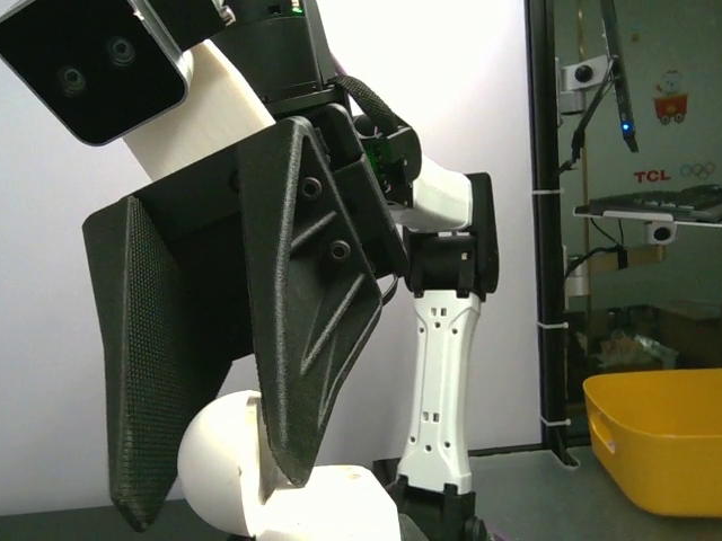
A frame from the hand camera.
### Give the depth of pixel (11, 415) relative to the camera. Answer in cm.
74.7

### Pixel (246, 114) closer than pixel (558, 275)?
yes

### Say which is more distant from the camera: pixel (53, 188) or pixel (313, 364).
pixel (53, 188)

